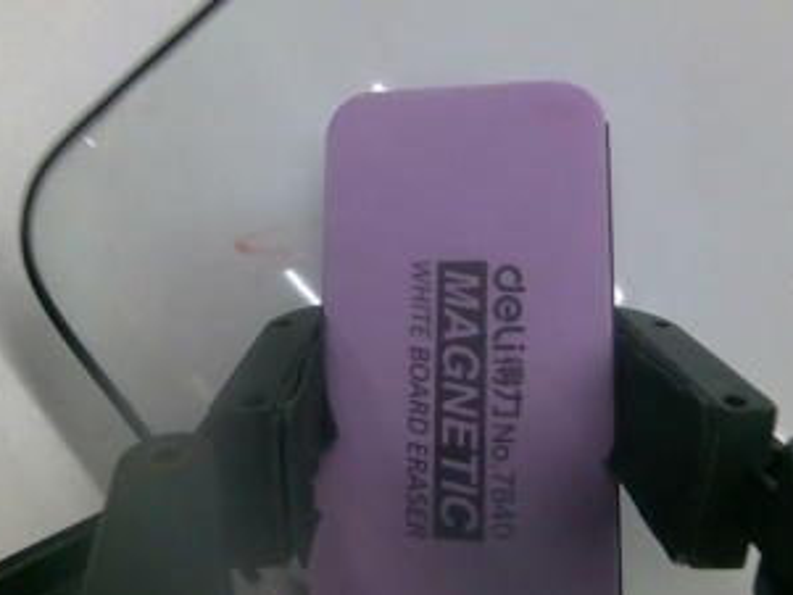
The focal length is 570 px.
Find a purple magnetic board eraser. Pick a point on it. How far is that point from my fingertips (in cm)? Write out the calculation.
Where the fingertips would meet: at (457, 348), depth: about 11.2 cm
Purple magnetic board eraser: at (464, 546), depth: about 8.0 cm
Forward = object depth - fingertip depth = 8.0 - 11.2 = -3.2 cm
Right of the fingertips: about -0.1 cm
Down from the fingertips: about 2.6 cm
Total distance = sqrt(forward^2 + right^2 + down^2) = sqrt((-3.2)^2 + (-0.1)^2 + 2.6^2) = 4.1 cm
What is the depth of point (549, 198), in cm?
8.6
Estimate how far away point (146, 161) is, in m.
0.14
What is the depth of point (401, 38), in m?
0.13
